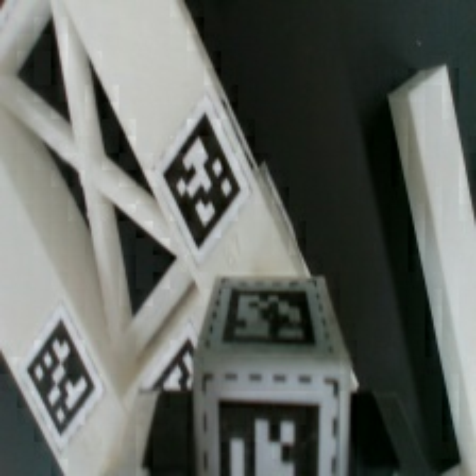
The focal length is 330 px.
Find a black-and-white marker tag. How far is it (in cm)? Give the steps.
Position in the image: (64, 385)
Endpoints: (32, 391), (89, 363)
Size in the image = sqrt((89 - 32)^2 + (391 - 363)^2) = 64 px
Real size ≈ 2.4 cm
Depth = focal length * real size / size in the image = 330 * 2.4 / 64 = 12.4 cm
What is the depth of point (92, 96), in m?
0.137
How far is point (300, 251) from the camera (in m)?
0.220
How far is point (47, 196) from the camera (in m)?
0.142
